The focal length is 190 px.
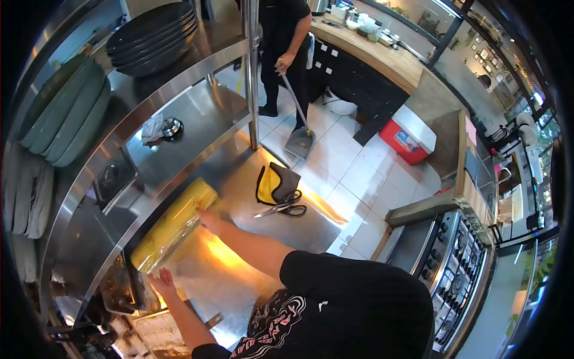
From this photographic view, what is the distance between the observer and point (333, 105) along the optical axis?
186.3 centimetres

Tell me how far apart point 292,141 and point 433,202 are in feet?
4.208

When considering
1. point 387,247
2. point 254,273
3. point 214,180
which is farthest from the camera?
point 387,247

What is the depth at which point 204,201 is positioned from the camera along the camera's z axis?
0.608 metres

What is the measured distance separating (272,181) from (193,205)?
0.320m

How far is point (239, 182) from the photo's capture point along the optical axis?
0.736m

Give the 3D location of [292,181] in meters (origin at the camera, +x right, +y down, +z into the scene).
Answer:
(0.039, 0.010, 0.741)

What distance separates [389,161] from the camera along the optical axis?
67.83 inches

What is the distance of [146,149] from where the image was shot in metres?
0.469

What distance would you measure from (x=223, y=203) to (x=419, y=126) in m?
1.945

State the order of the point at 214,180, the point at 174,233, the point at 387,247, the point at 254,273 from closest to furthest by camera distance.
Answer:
the point at 174,233
the point at 254,273
the point at 214,180
the point at 387,247

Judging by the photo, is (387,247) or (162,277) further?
(387,247)

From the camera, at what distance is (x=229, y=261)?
2.016ft

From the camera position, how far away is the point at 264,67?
1.267 meters

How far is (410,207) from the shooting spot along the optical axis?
1.218m

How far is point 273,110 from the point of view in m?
1.652

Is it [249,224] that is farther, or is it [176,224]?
[249,224]

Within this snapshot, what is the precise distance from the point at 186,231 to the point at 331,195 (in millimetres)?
1268

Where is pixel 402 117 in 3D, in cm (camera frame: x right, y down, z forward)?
(120.8, -62.7, 151.4)

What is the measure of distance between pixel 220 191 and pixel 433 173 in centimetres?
235.1

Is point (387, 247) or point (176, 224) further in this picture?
point (387, 247)

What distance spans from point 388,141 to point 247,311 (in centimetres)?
194.8

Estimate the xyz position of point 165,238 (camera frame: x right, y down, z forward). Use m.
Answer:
(-0.421, 0.213, 0.541)
